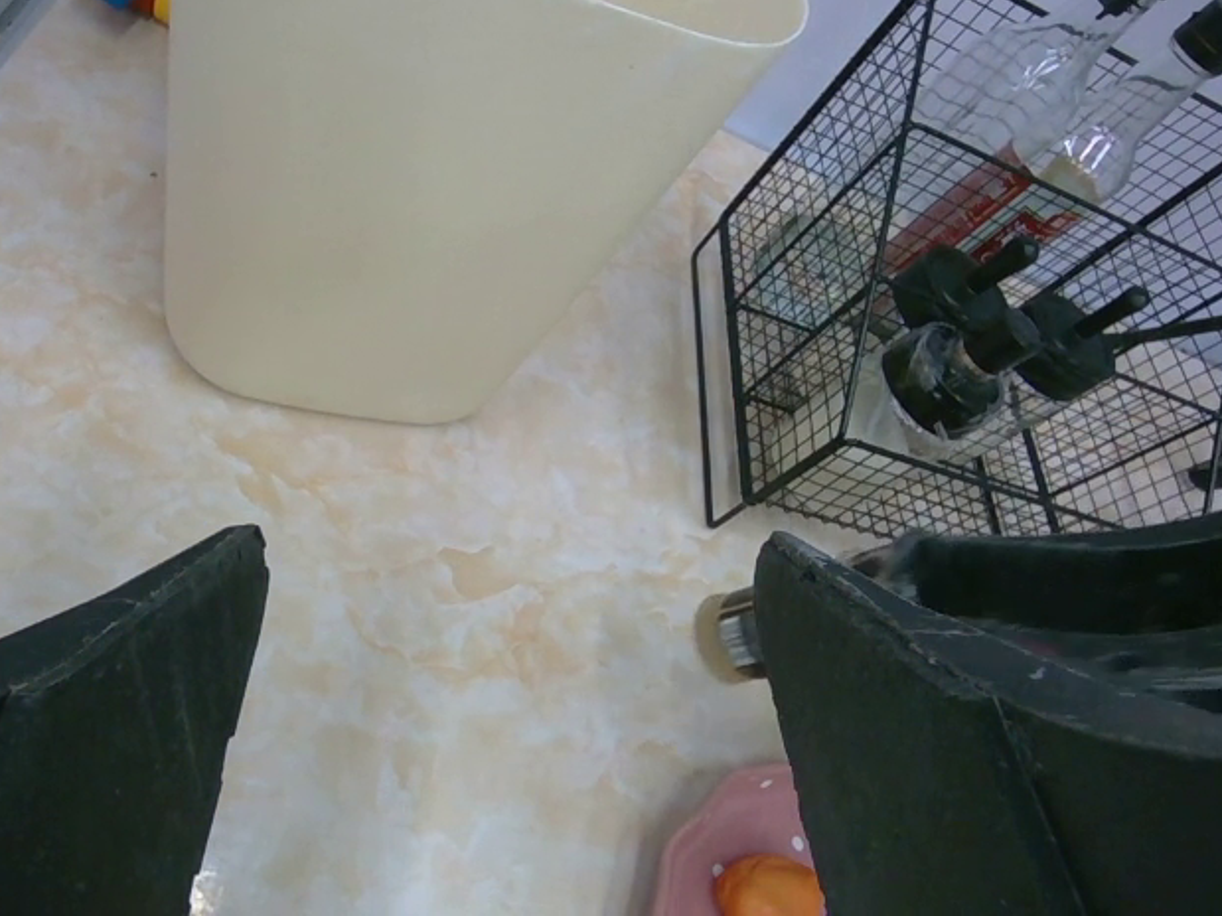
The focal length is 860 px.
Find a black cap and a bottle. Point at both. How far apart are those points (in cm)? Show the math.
Black cap: pixel (1217, 36), depth: about 40.1 cm
Bottle: pixel (1001, 97), depth: about 42.9 cm
Offset across the image: about 8.8 cm
Depth offset = 42.9 - 40.1 = 2.8 cm
Distance = sqrt(offset across the image^2 + depth offset^2) = sqrt(8.8^2 + 2.8^2) = 9.2 cm
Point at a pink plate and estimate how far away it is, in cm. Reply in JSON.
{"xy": [747, 822], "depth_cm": 41.3}
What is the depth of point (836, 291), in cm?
49.6
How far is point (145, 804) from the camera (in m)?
0.101
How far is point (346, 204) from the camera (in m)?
0.299
